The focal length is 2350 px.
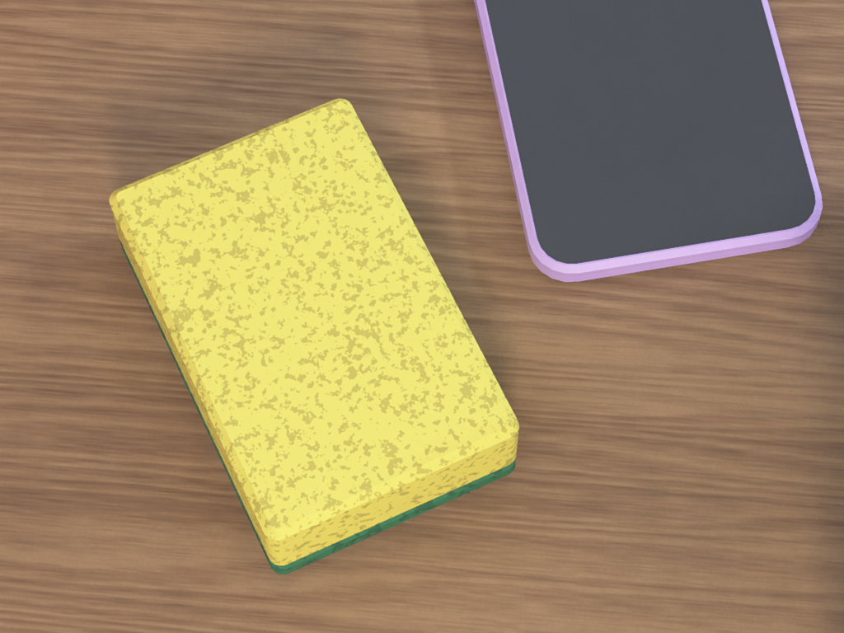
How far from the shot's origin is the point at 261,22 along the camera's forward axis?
2.063ft

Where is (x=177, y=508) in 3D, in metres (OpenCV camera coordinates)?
(-0.060, 0.047, 0.573)

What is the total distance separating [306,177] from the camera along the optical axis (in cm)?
57.8

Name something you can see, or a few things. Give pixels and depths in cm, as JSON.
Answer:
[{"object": "sponge", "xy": [315, 335], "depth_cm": 56.0}]

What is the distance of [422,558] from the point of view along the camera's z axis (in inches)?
22.33

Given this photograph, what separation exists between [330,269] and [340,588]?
77mm

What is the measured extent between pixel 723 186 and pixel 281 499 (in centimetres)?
14.4

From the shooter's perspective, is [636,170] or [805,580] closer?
[805,580]

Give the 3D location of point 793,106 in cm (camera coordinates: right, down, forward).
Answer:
(9.6, -5.4, 60.9)

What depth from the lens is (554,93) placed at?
61.0 centimetres

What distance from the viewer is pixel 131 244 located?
572 millimetres

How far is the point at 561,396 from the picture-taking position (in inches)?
23.00

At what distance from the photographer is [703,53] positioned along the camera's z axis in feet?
2.017

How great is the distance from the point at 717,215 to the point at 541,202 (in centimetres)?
4.5

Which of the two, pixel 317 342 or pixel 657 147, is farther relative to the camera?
pixel 657 147

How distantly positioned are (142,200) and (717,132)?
0.149 metres

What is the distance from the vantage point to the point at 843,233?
23.71 inches
